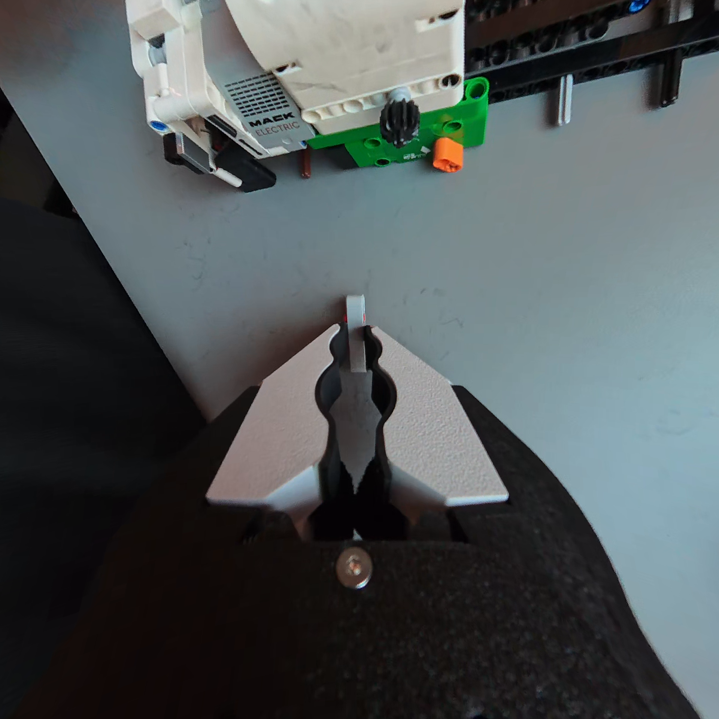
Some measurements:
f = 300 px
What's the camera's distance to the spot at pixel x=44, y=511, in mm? 135mm
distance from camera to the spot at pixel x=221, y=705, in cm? 3.7cm
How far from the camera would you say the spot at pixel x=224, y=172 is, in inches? 5.9in
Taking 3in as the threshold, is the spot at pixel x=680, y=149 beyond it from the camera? Yes
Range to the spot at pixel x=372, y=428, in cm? 16.2cm
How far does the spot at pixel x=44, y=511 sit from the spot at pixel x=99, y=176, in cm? 21.1cm
